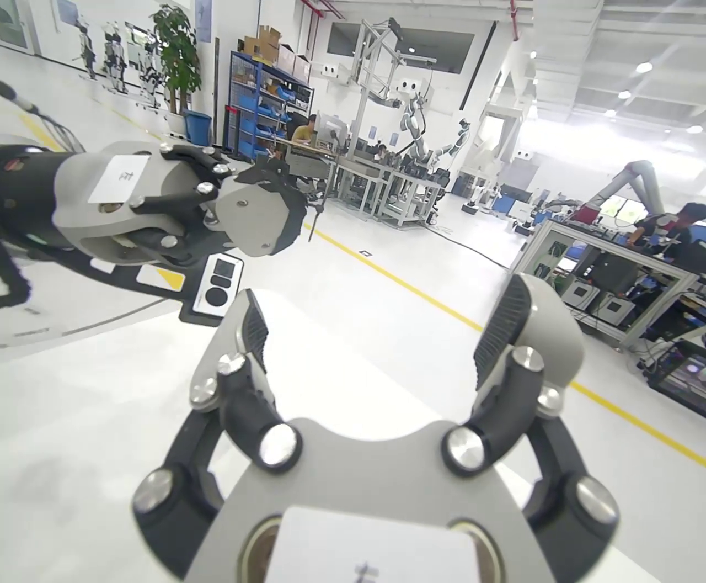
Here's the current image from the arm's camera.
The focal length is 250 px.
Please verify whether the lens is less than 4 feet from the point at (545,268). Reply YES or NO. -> NO
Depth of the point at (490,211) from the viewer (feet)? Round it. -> roughly 20 feet
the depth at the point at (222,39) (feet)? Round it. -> roughly 13 feet
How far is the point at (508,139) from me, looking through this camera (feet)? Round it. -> roughly 18 feet
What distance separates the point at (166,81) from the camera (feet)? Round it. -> roughly 13 feet
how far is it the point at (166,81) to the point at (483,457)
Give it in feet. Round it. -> roughly 20 feet
